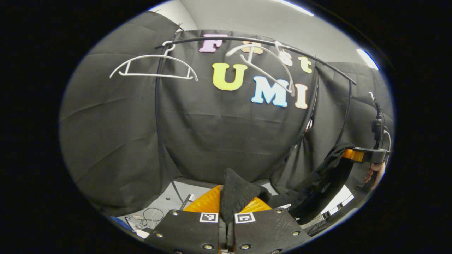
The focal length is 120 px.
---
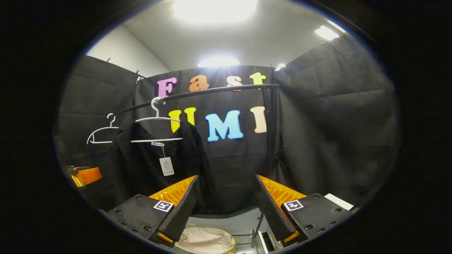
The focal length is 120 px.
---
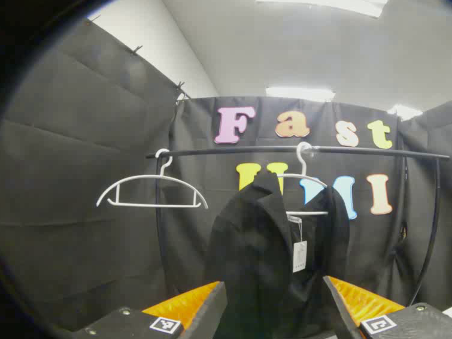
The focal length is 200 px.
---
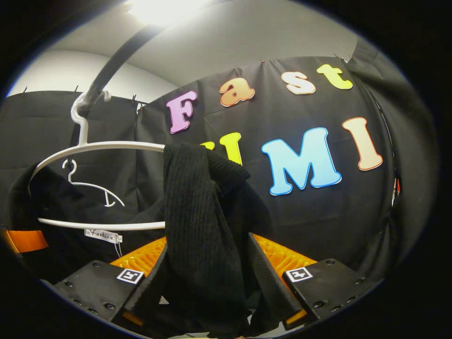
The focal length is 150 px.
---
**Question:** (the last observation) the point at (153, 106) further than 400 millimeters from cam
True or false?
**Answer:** True.

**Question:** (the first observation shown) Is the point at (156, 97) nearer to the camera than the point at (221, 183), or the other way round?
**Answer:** The point at (156, 97).

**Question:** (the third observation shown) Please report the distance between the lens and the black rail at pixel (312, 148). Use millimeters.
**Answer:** 436 millimeters.

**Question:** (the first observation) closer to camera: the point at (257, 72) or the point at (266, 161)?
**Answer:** The point at (257, 72).

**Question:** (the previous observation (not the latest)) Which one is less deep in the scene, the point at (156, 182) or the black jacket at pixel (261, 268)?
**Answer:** The black jacket at pixel (261, 268).

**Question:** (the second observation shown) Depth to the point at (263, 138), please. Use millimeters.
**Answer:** 1046 millimeters.

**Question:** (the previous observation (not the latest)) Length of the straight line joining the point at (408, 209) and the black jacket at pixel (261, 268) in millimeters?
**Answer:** 1186 millimeters.

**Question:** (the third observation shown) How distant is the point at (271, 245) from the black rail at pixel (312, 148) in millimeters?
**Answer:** 282 millimeters.

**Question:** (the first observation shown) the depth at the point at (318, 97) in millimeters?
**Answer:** 922 millimeters.

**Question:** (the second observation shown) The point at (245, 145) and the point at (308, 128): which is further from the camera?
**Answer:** The point at (245, 145).

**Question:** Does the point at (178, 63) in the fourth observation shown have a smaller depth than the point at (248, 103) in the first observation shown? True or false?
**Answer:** False.

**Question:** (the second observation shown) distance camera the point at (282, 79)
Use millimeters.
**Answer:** 1013 millimeters.

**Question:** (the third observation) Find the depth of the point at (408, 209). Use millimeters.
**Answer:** 780 millimeters.

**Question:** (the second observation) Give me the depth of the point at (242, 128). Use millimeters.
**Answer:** 1048 millimeters.

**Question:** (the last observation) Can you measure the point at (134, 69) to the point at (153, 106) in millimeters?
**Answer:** 1377 millimeters.

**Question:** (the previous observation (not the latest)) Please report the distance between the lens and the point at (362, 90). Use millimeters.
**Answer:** 1951 millimeters.

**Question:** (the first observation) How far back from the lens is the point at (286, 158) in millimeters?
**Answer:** 1222 millimeters.

